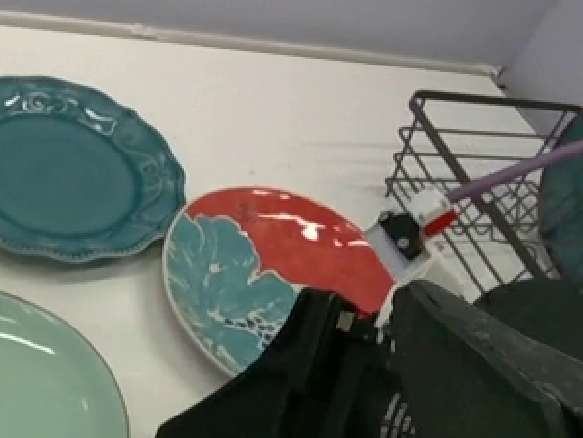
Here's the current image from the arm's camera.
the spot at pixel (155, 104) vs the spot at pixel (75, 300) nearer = spot at pixel (75, 300)
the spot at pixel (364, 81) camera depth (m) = 0.908
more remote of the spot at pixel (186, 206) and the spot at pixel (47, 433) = spot at pixel (186, 206)
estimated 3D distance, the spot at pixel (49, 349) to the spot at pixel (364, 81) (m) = 0.547
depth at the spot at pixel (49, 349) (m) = 0.482
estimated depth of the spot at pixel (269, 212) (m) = 0.644
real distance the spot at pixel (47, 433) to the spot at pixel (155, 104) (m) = 0.356
